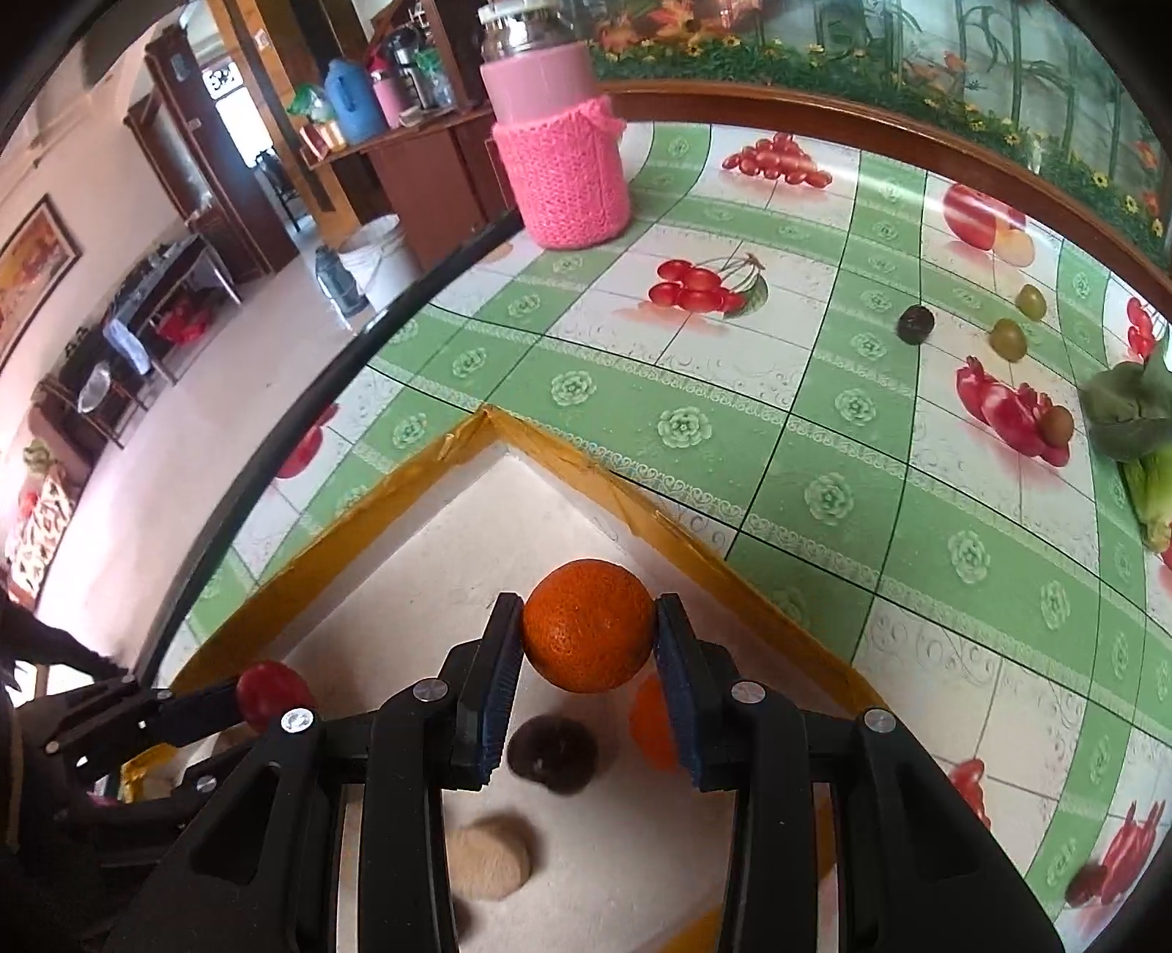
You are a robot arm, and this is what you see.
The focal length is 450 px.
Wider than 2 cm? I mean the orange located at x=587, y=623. Yes
